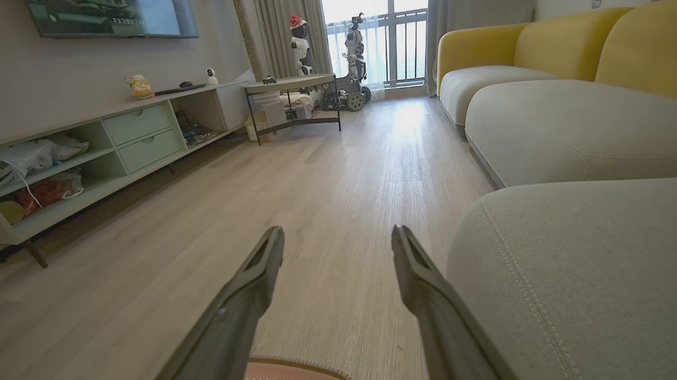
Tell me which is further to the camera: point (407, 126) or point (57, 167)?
point (407, 126)

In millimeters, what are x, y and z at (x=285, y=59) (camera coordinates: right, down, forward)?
(-676, -1661, 3430)

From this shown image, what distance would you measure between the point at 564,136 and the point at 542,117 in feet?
0.599

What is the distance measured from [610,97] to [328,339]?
3.801 ft

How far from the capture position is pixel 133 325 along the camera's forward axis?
74.2 centimetres

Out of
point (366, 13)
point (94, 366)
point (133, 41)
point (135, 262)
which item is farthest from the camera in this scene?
point (366, 13)

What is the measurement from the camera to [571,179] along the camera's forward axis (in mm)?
598

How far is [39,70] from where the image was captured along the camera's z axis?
1.393 meters

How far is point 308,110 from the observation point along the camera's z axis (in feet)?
9.760

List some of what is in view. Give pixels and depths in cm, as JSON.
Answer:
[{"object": "wall", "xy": [68, 71], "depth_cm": 151.9}]

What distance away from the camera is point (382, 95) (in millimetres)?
3654

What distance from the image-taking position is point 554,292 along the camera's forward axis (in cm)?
27.1

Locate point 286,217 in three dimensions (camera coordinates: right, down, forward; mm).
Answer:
(-229, 119, 1176)

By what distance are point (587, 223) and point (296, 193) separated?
1175mm

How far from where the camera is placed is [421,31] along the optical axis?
3450 mm

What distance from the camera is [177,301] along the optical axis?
2.639ft

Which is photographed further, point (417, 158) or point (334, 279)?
point (417, 158)

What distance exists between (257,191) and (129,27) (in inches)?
64.09
